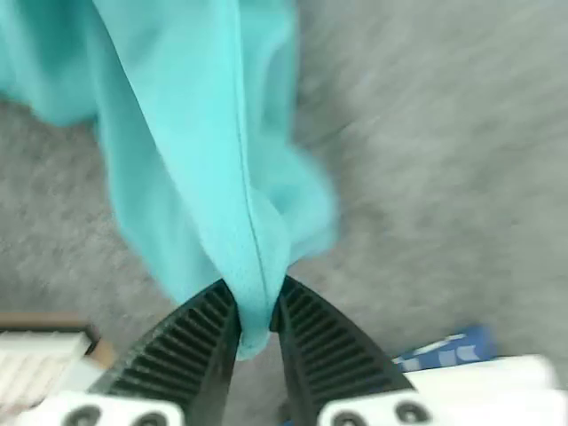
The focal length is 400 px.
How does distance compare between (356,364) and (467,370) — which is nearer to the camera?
(356,364)

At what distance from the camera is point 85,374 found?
24.9 cm

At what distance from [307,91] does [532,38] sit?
0.13 metres

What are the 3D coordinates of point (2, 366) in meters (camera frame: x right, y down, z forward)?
(-0.174, 0.091, 0.238)

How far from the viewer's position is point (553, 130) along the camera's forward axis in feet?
0.80

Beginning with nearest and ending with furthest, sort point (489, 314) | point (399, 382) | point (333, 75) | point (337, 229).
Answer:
point (399, 382) < point (333, 75) < point (337, 229) < point (489, 314)

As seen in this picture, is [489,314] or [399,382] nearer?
[399,382]

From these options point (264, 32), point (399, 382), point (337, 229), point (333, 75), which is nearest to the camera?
point (399, 382)

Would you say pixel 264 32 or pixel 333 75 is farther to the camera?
pixel 333 75

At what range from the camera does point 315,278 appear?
26.1 centimetres

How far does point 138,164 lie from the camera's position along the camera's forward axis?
205mm

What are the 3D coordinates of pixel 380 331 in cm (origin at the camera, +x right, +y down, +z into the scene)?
(6.1, 8.3, 28.1)

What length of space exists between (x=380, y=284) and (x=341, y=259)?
34mm

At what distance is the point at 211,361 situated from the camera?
92 mm

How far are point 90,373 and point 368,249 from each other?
19.1 centimetres

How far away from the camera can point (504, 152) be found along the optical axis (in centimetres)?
24.5

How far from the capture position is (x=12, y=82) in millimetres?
186

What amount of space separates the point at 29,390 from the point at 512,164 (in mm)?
329

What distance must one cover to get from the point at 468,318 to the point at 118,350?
0.787ft

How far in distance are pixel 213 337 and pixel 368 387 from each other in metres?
0.04

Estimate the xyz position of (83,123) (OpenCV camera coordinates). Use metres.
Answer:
(-0.110, -0.047, 0.211)

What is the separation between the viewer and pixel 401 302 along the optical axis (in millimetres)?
275

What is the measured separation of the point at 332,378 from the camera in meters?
0.09
